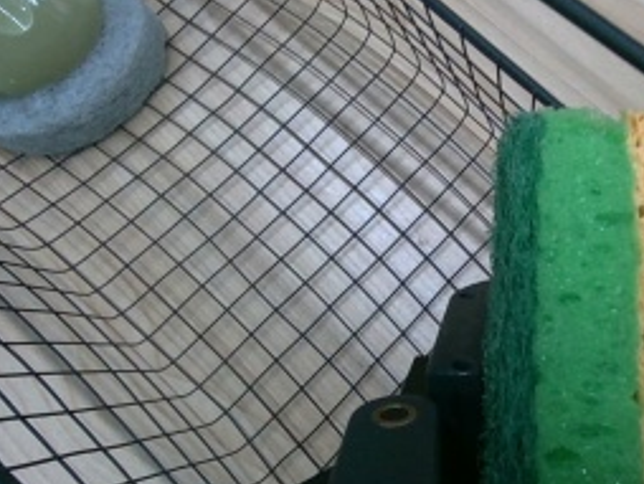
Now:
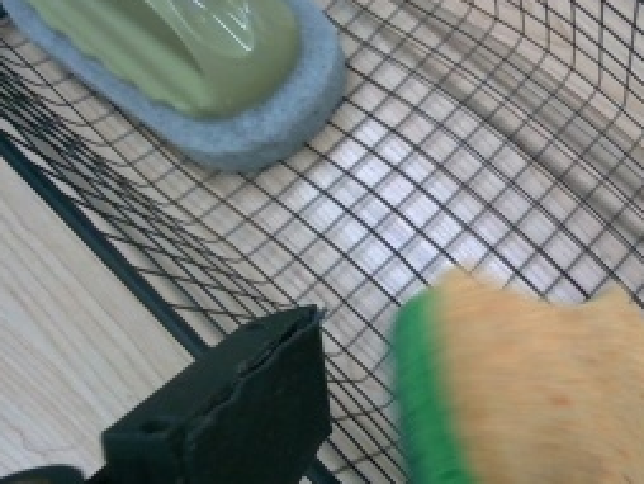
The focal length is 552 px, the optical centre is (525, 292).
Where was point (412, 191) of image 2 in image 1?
[229, 175]
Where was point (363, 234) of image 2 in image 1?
[176, 219]
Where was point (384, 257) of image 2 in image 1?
[196, 243]
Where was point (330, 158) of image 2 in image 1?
[147, 141]
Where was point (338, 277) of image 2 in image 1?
[147, 264]
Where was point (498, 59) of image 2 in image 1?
[324, 38]
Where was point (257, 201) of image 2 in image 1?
[66, 186]
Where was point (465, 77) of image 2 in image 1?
[291, 57]
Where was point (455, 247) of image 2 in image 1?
[271, 232]
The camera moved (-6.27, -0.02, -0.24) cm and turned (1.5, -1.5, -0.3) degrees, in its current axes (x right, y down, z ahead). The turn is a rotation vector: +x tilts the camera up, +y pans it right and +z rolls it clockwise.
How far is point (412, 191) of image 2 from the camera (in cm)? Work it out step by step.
Match in image 1: (229, 175)
Lens distortion: small
With the camera's turn undone = (229, 175) rotated by (-1.5, 1.5, 0.3) degrees = (249, 190)
Shift in x = 249 - 412 = -163 px
Pixels from centre = 249 - 525 = -276 px
Depth = (focal length * move right - pixels from centre * move ahead) / shift = (552 * (-6.27) - (-276) * (-0.24)) / (-163) = (-3461.04 - 66.24) / (-163) = -3527.28 / (-163) = 21.6 cm
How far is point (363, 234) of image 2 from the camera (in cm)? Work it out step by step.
Match in image 1: (176, 219)
Lens distortion: small
With the camera's turn undone = (176, 219) rotated by (-1.5, 1.5, 0.3) degrees = (197, 233)
Shift in x = 197 - 363 = -166 px
Pixels from centre = 197 - 525 = -328 px
Depth = (focal length * move right - pixels from centre * move ahead) / shift = (552 * (-6.27) - (-328) * (-0.24)) / (-166) = (-3461.04 - 78.72) / (-166) = -3539.76 / (-166) = 21.3 cm
